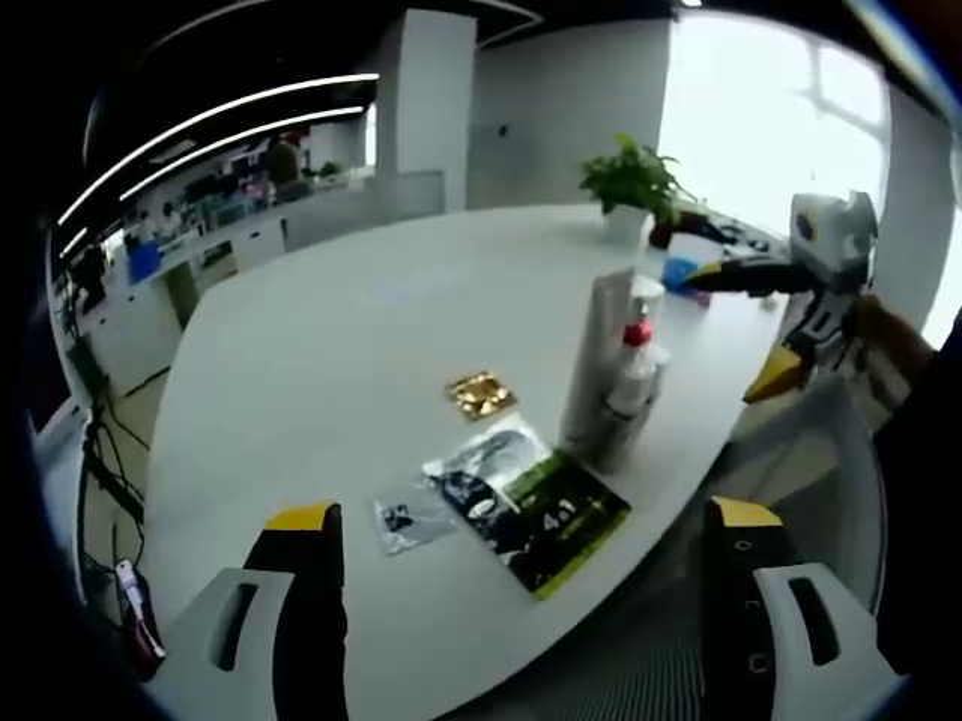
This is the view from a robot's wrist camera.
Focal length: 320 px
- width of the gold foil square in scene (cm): 6.2
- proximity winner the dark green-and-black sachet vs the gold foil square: dark green-and-black sachet
